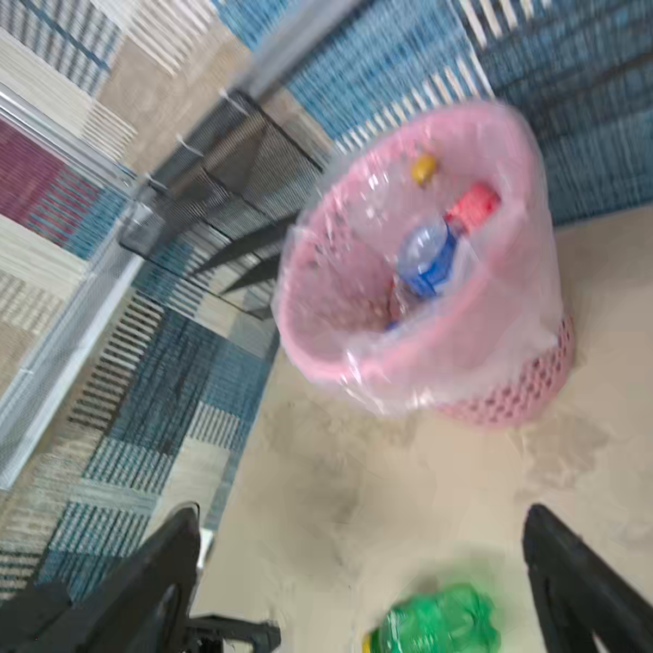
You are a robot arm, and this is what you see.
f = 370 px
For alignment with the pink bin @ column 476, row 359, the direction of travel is right.
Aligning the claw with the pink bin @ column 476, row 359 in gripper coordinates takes 86 mm to the right and 51 mm down.
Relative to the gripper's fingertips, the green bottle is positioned 76 mm to the right, 295 mm down and 123 mm forward.
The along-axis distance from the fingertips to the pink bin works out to 159 mm.
